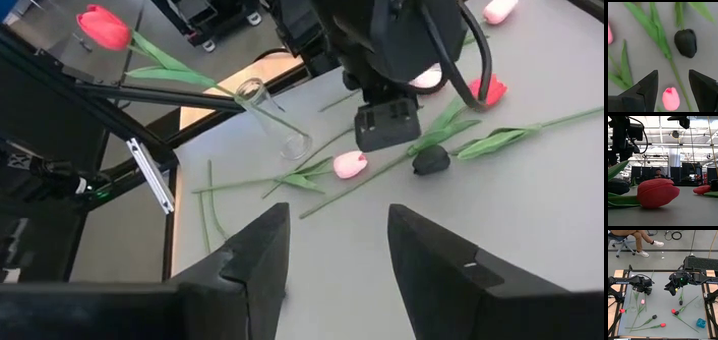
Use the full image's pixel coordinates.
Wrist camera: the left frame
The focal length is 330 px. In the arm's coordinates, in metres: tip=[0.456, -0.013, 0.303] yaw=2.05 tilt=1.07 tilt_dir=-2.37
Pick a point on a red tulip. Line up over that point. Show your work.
Red tulip: at (104, 25)
Going straight down, the gripper lands at: (465, 338)
Gap right in the image ~ -0.230 m
Gap up in the image ~ 0.251 m
Image right, in the arm's axes = (cos(yaw), sin(yaw)) = (cos(2.05), sin(2.05)) = (-0.461, 0.887)
Image up, in the arm's axes = (-sin(yaw), cos(yaw)) = (-0.887, -0.461)
Move = gap right * image right + gap up * image up = -0.230 * (-0.461, 0.887) + 0.251 * (-0.887, -0.461) = (-0.117, -0.320) m
Goal = tip + move = (0.456, -0.013) + (-0.117, -0.320) = (0.339, -0.333) m
Length of the move = sqrt((-0.117)**2 + (-0.320)**2) = 0.341 m
Lined up to begin with (within 0.02 m)? 0.341 >= 0.02, so no
